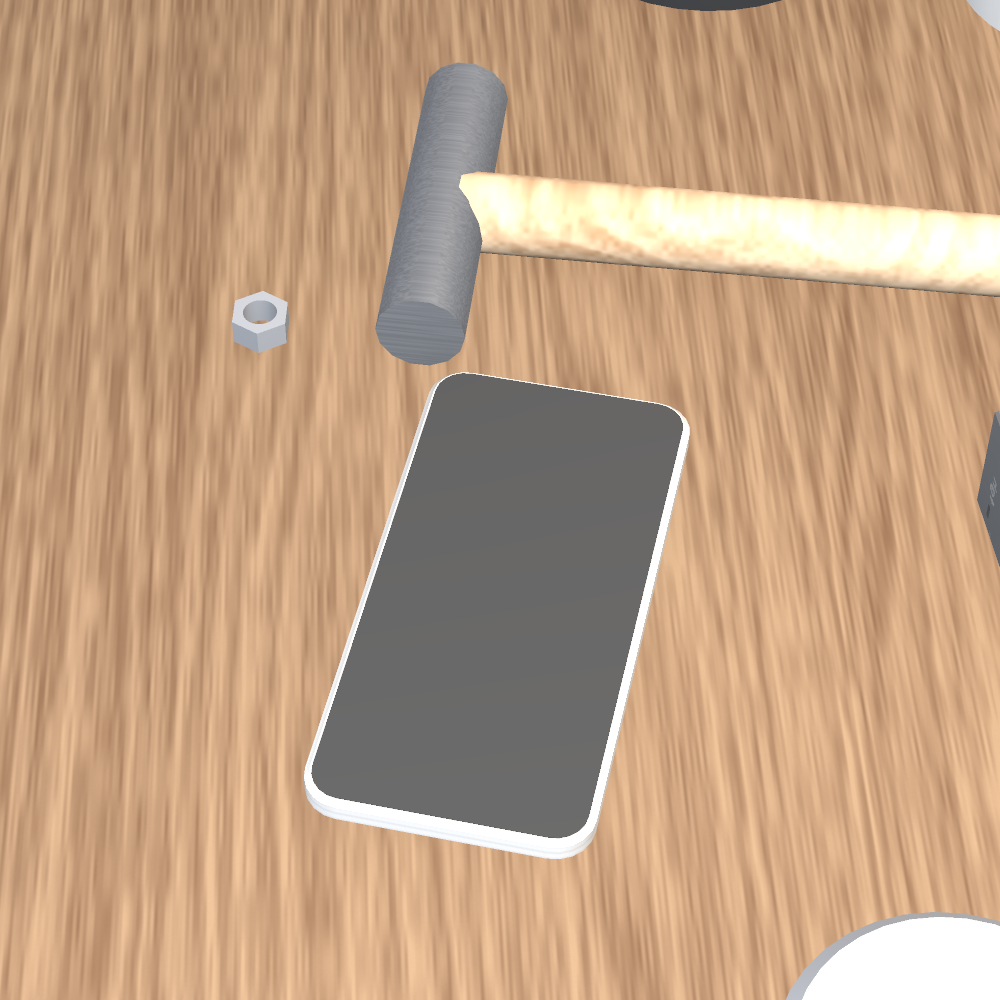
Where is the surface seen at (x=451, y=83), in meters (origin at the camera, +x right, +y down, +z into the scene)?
(-0.015, -0.133, 0.875)

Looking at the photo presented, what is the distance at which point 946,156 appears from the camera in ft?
2.93

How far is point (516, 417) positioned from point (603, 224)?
7.5cm

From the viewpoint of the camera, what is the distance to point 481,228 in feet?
2.77

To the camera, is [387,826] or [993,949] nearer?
[993,949]

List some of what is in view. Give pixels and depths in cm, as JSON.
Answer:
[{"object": "nut", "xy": [256, 312], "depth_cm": 83.7}, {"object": "phone", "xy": [502, 618], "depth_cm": 75.2}]

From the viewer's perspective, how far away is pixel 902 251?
832 mm

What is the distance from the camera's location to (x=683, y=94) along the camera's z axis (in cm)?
91.2

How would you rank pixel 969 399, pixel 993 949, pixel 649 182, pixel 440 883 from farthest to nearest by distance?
pixel 649 182 → pixel 969 399 → pixel 440 883 → pixel 993 949

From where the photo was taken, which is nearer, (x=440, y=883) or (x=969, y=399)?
(x=440, y=883)

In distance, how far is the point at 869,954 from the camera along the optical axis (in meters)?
0.65

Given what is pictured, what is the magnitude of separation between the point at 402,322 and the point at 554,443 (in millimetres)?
61

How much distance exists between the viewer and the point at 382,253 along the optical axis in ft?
2.82

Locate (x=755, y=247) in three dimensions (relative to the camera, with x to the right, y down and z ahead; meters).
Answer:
(0.078, -0.077, 0.836)

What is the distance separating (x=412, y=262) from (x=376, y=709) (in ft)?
0.51

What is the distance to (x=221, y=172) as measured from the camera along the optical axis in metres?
0.89

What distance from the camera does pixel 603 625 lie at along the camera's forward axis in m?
0.75

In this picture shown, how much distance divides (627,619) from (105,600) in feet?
0.48
